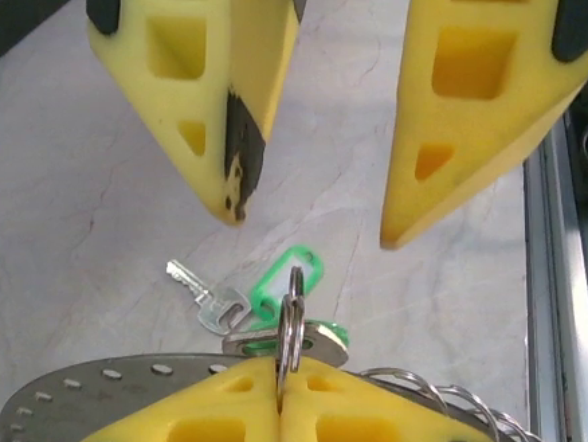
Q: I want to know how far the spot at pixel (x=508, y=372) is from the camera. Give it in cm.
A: Roughly 25.0 centimetres from the viewpoint.
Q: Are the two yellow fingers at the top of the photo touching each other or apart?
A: They are apart, with a gap between them.
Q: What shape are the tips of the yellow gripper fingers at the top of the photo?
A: Pointed, like wedges
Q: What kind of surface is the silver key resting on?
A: A pale, marble-look surface with thin veins
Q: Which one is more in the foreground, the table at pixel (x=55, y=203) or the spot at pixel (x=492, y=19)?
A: Going with the spot at pixel (x=492, y=19).
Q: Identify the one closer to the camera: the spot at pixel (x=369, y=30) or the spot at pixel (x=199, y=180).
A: The spot at pixel (x=199, y=180) is closer to the camera.
